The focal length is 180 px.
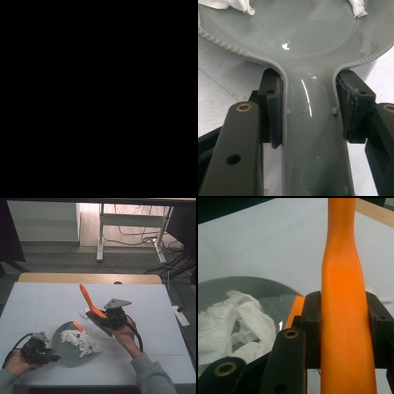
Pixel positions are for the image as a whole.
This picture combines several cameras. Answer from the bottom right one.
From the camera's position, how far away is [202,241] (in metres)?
0.37

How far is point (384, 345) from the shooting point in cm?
7.1

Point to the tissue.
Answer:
(232, 320)

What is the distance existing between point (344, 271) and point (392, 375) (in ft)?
0.18

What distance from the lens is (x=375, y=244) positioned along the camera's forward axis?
296 millimetres

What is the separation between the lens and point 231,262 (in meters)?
0.32

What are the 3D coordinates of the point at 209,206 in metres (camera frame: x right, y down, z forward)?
(-0.194, -0.204, 0.436)

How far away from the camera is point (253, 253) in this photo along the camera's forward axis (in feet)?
1.07

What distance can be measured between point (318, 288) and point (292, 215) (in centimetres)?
22.8

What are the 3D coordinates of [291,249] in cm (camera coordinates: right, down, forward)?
(-0.7, -8.1, 31.7)

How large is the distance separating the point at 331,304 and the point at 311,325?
0.67 inches

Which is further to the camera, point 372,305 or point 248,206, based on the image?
point 248,206

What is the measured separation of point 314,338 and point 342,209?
0.254 ft

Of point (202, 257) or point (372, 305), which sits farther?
point (202, 257)

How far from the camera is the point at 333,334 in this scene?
77 mm

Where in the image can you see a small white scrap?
[384,298]

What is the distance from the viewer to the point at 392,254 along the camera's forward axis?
0.901 feet

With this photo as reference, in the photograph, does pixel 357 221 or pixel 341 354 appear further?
pixel 357 221

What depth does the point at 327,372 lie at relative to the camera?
70 mm

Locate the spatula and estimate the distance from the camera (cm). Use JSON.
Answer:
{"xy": [342, 279], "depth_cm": 9.3}
